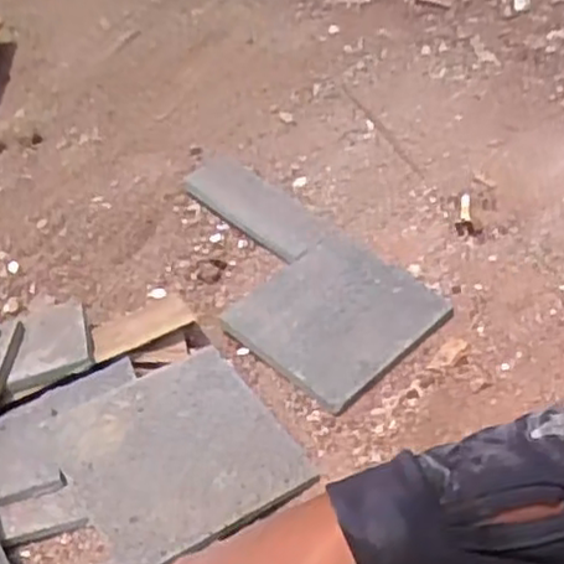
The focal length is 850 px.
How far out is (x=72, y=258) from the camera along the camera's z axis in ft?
2.667

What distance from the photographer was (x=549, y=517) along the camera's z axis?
322 millimetres

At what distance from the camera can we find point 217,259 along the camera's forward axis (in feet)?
2.616

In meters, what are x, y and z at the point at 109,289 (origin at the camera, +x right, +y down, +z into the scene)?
(-0.159, 0.007, 0.784)

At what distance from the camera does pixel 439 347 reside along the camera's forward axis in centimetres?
70.9

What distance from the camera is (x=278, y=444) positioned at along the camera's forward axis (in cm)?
65.1

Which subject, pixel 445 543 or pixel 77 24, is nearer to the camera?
pixel 445 543

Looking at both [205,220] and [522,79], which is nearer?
[205,220]

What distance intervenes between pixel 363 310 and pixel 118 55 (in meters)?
0.522

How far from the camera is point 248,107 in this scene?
3.166ft

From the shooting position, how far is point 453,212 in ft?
2.703

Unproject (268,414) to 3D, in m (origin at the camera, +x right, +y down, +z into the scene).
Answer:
(-0.011, 0.106, 0.675)

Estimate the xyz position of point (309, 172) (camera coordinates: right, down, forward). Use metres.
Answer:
(0.028, -0.113, 0.892)

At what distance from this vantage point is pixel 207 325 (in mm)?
748

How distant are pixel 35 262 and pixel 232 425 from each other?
0.284 m

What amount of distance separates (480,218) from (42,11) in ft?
2.039

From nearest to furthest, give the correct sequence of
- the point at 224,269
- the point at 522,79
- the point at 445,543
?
the point at 445,543, the point at 224,269, the point at 522,79

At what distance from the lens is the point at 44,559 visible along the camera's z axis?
0.616 meters

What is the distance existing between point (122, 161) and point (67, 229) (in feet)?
0.391

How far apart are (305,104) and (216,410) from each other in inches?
17.04

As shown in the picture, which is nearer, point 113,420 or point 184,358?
point 113,420

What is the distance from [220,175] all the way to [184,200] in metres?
0.045

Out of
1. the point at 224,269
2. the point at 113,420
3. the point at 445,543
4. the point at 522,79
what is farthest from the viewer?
the point at 522,79
